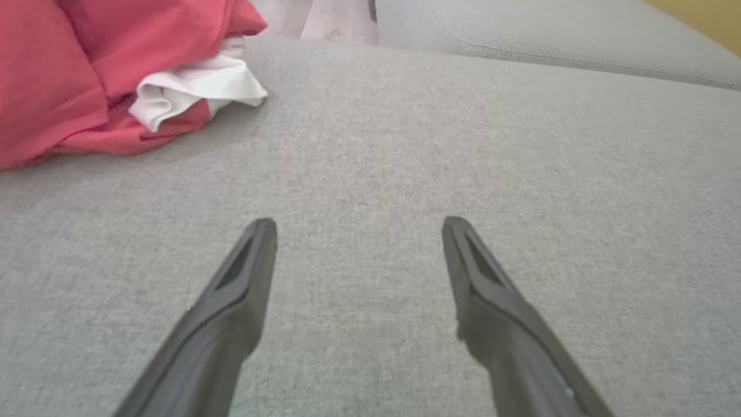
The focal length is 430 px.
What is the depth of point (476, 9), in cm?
66.3
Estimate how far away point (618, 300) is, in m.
0.174
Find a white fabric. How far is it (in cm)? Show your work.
Pixel: (215, 79)
Edges: (135, 117), (249, 69)
Size in the image = √((249 - 135)² + (117 - 69)²) = 124 px
Physical size ≈ 6.3 cm
Distance = focal length × physical size / size in the image = 430 × 6.3 / 124 = 21.8 cm
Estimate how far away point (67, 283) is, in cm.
15.4
